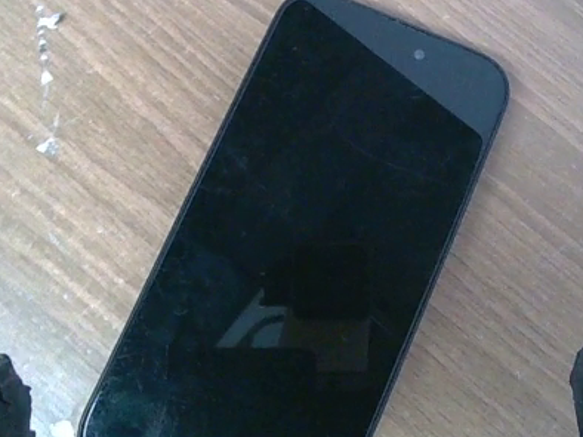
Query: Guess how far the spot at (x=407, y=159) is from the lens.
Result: 160 millimetres
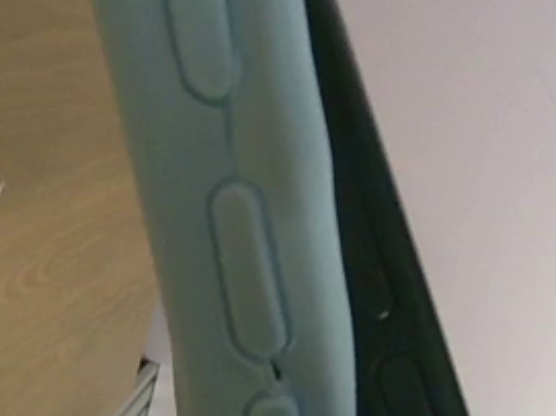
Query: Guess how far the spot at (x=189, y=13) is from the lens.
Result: 47 millimetres
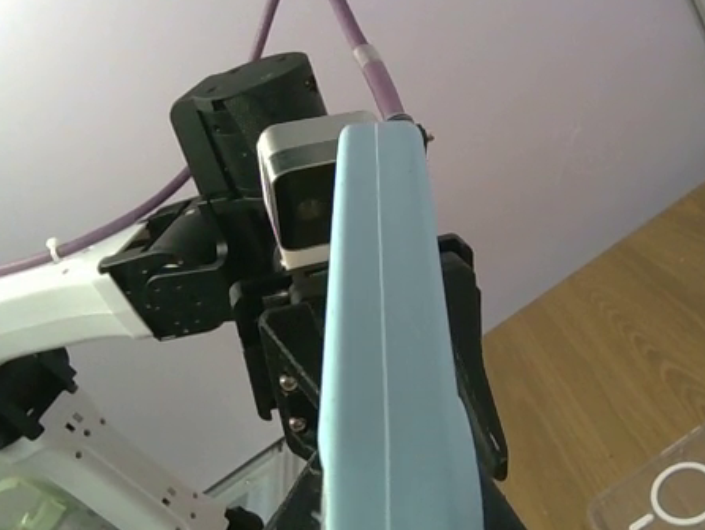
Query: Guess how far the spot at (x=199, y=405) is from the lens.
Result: 897 millimetres
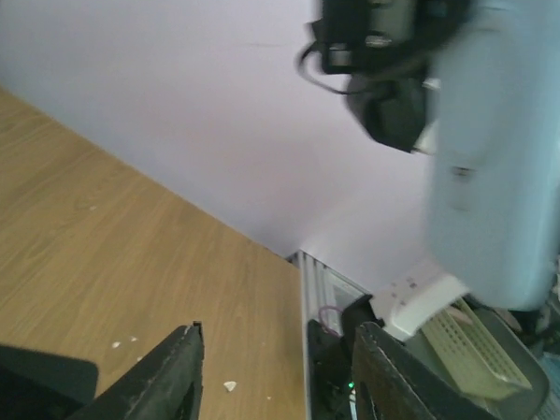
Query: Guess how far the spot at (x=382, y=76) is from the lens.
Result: 206 millimetres
